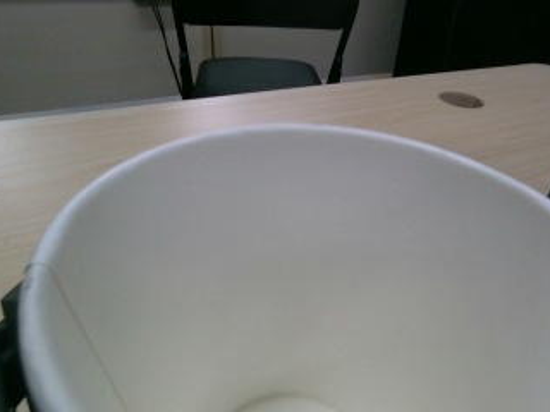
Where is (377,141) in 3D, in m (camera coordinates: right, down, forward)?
(0.028, -0.018, 0.104)

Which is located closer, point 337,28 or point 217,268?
point 217,268

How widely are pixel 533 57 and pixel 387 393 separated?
4.607 feet

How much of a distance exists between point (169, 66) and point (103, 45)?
230 millimetres

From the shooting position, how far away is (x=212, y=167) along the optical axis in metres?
0.10

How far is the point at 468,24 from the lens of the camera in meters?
1.30

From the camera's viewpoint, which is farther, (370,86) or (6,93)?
(6,93)

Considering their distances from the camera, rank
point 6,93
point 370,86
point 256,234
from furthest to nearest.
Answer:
point 6,93
point 370,86
point 256,234

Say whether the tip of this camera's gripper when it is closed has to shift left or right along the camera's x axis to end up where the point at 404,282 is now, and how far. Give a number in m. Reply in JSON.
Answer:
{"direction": "right", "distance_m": 0.028}

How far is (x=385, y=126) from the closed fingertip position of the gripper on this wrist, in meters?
0.28

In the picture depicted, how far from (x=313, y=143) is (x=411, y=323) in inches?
2.26

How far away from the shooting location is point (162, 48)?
135.9 cm

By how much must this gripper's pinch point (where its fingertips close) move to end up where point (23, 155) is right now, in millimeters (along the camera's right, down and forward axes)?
(-207, -47, 177)

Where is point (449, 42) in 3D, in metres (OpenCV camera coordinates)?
(0.649, -0.610, 1.384)

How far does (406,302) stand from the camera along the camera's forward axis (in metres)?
0.10

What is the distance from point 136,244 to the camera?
0.277ft

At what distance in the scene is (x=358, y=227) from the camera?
108 mm

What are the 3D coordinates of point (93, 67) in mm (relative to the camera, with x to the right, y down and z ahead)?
(-655, -500, 1335)

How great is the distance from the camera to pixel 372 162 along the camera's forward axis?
0.346 feet

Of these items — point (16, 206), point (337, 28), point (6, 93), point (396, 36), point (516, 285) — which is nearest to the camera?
point (516, 285)

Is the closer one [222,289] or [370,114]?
[222,289]

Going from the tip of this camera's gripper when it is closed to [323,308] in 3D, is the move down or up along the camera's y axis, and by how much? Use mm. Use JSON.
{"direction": "down", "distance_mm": 24}

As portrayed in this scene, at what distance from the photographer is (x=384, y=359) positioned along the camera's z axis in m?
0.11

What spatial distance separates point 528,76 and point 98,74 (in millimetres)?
1334

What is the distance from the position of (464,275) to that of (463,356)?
0.02 meters

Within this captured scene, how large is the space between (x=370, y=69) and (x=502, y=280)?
1812mm

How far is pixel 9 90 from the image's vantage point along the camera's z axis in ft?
4.26
